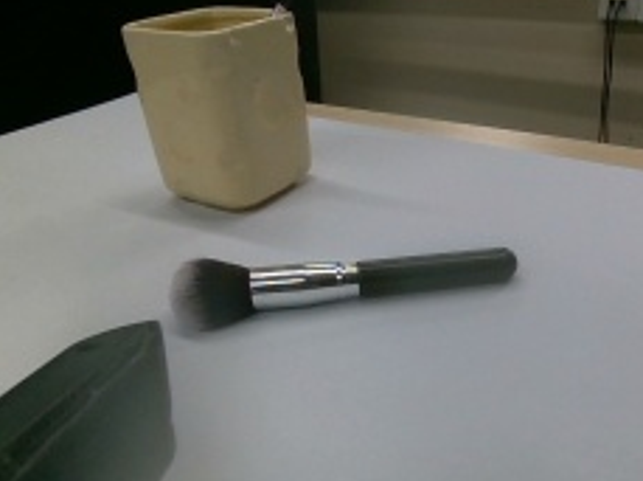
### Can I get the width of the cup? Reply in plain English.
Side to side, the width of the cup is about 9.7 cm.

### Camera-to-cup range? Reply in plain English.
Looking through the camera, the cup is about 33.3 cm away.

